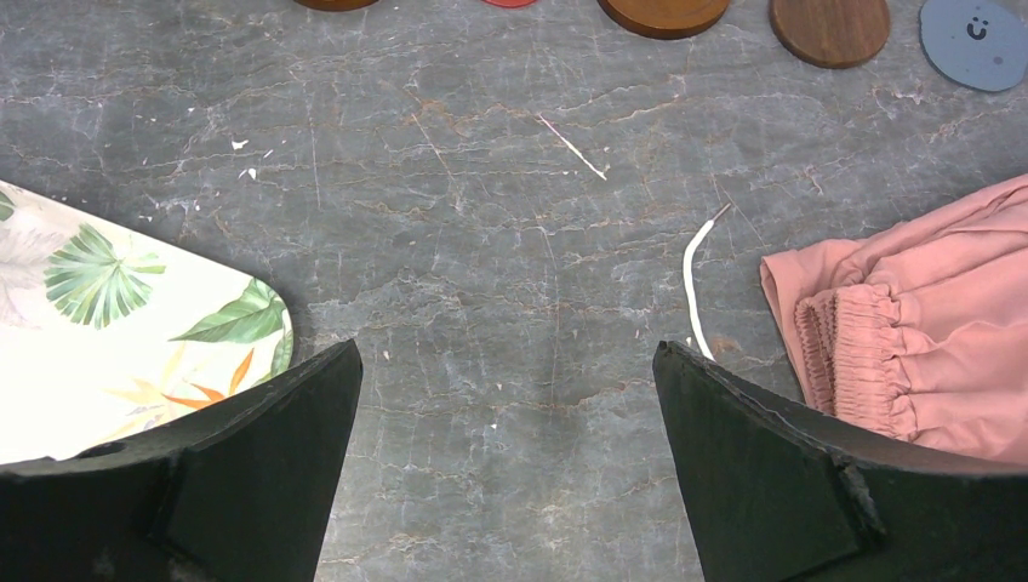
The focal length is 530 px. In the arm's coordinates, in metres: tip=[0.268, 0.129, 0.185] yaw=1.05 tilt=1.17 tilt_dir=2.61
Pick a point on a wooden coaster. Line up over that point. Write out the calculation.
Wooden coaster: pixel (833, 30)
Going straight down, the gripper lands at: (504, 401)
Gap right in the image ~ 0.246 m
Gap up in the image ~ 0.271 m
Image right, in the arm's axes = (cos(yaw), sin(yaw)) = (cos(1.05), sin(1.05)) = (0.498, 0.867)
Image up, in the arm's axes = (-sin(yaw), cos(yaw)) = (-0.867, 0.498)
Move = gap right * image right + gap up * image up = 0.246 * (0.498, 0.867) + 0.271 * (-0.867, 0.498) = (-0.112, 0.348) m
Goal = tip + move = (0.268, 0.129) + (-0.112, 0.348) = (0.156, 0.477) m
Distance to move = sqrt((-0.112)**2 + 0.348**2) = 0.366 m
Already lined up (within 0.02 m)? 0.366 >= 0.02, so no
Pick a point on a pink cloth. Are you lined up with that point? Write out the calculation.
Pink cloth: pixel (901, 303)
Going straight down, the gripper lands at: (504, 401)
Gap right in the image ~ 0.227 m
Gap up in the image ~ 0.051 m
Image right, in the arm's axes = (cos(yaw), sin(yaw)) = (cos(1.05), sin(1.05)) = (0.498, 0.867)
Image up, in the arm's axes = (-sin(yaw), cos(yaw)) = (-0.867, 0.498)
Move = gap right * image right + gap up * image up = 0.227 * (0.498, 0.867) + 0.051 * (-0.867, 0.498) = (0.069, 0.222) m
Goal = tip + move = (0.268, 0.129) + (0.069, 0.222) = (0.337, 0.351) m
Distance to move = sqrt(0.069**2 + 0.222**2) = 0.232 m
Lined up (within 0.02 m)? 0.232 >= 0.02, so no
